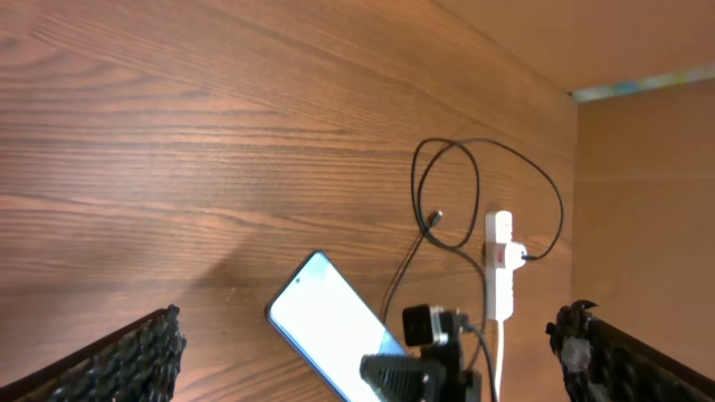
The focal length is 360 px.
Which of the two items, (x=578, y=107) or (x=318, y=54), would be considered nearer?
(x=318, y=54)

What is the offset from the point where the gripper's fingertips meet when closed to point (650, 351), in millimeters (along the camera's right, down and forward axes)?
(56, -5, -27)

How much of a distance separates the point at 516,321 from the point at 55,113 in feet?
2.739

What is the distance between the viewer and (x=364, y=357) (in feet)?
1.012

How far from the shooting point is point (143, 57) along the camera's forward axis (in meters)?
0.335

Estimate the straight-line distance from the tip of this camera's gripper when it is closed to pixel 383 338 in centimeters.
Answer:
25.4

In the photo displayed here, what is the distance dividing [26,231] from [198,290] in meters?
0.146

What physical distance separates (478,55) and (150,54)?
1.840 feet

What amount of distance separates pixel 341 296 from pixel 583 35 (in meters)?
0.696

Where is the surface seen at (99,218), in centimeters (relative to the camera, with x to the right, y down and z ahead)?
(-22.6, 1.5, 31.5)

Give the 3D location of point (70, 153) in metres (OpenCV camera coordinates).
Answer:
(-0.242, -0.040, 0.302)

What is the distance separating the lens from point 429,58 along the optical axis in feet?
1.935

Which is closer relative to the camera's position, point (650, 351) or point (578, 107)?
point (650, 351)

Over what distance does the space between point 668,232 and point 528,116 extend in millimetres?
421

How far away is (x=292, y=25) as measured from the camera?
43.2 centimetres

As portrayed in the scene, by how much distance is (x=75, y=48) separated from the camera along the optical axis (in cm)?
30.3

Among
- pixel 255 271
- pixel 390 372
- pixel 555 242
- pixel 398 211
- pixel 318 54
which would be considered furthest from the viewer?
pixel 555 242

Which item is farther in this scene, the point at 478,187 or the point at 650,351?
the point at 478,187

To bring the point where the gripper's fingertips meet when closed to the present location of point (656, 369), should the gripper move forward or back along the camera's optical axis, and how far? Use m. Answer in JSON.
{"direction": "back", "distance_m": 0.031}

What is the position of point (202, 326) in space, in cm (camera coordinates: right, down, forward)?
(-16.0, 12.8, 37.0)

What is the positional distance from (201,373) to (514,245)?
1.788ft

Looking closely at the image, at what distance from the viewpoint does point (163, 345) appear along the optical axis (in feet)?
0.272

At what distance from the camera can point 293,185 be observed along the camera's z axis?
43.5 cm

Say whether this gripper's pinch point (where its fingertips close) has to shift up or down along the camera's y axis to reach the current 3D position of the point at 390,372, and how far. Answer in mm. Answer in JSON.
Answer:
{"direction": "down", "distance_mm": 113}

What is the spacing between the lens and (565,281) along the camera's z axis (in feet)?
3.108

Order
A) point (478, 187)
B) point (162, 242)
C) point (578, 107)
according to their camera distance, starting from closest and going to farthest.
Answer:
point (162, 242)
point (478, 187)
point (578, 107)

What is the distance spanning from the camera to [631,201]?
0.883 metres
